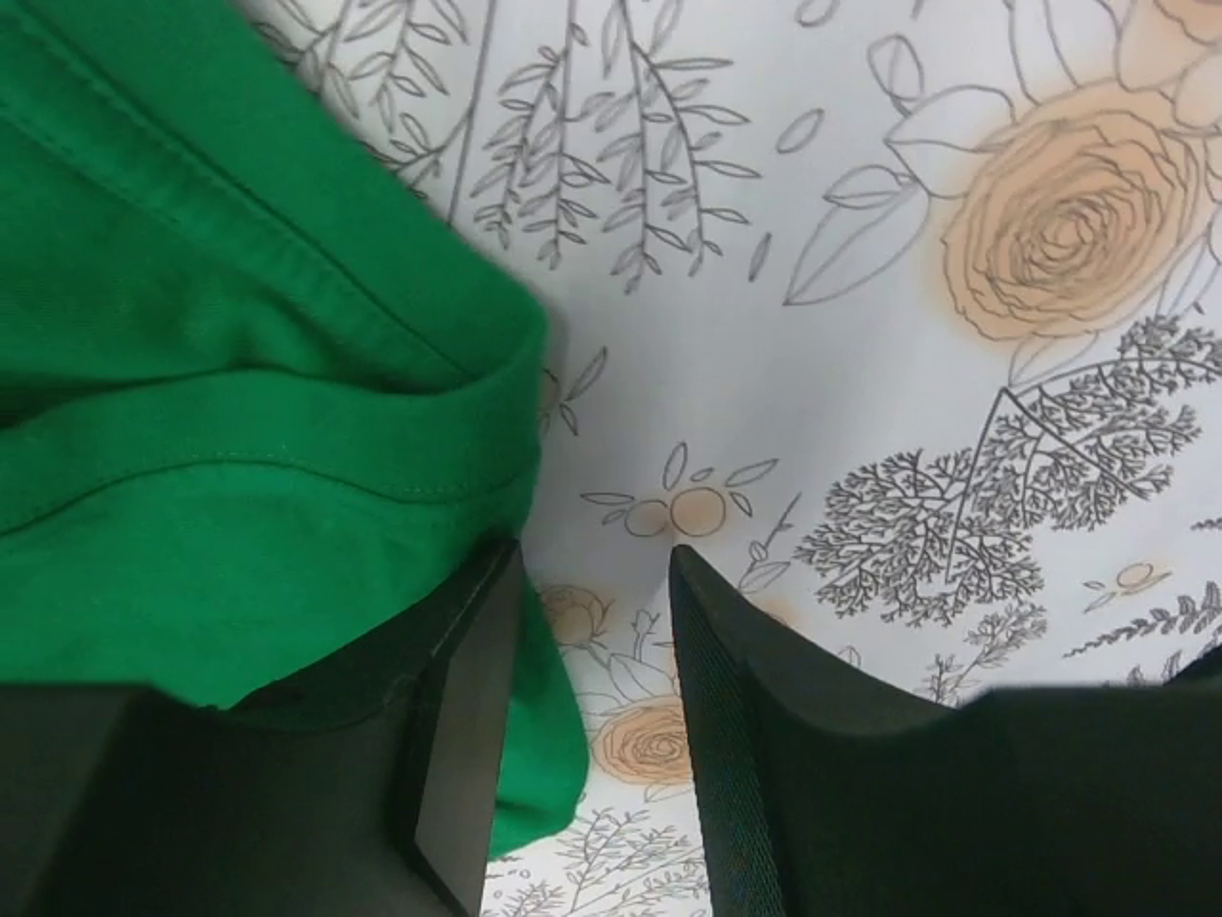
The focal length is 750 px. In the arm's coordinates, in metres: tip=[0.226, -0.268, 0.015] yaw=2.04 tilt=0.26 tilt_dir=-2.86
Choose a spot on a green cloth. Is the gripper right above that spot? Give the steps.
Green cloth: at (270, 381)
Where the gripper would land: (588, 544)
Error right in the image ~ -0.051 m
Error up in the image ~ 0.044 m
Image right, in the arm's axes = (cos(yaw), sin(yaw)) = (cos(2.04), sin(2.04)) = (-0.452, 0.892)
Image up, in the arm's axes = (-sin(yaw), cos(yaw)) = (-0.892, -0.452)
Move = error right * image right + error up * image up = -0.051 * (-0.452, 0.892) + 0.044 * (-0.892, -0.452) = (-0.016, -0.065) m
New position = tip + move = (0.226, -0.268) + (-0.016, -0.065) = (0.210, -0.333) m
Distance to move = sqrt((-0.016)**2 + (-0.065)**2) = 0.067 m
Lined up (within 0.02 m)? 0.067 >= 0.02, so no
